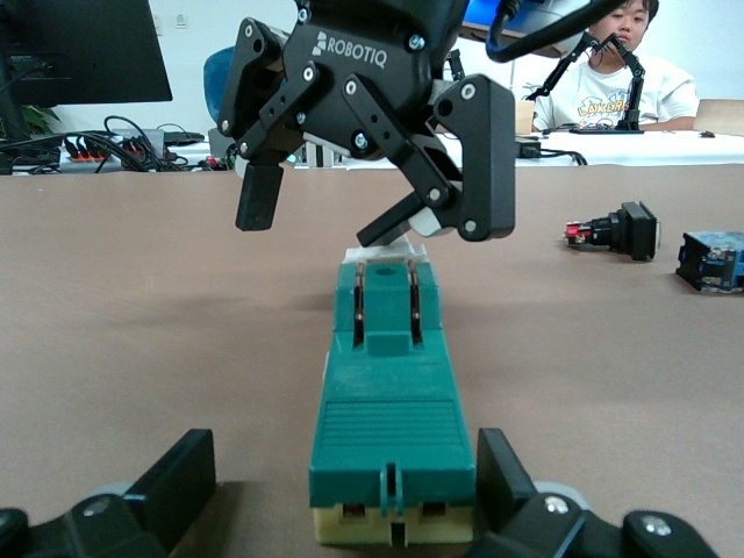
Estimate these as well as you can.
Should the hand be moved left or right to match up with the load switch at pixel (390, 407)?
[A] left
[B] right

[B]

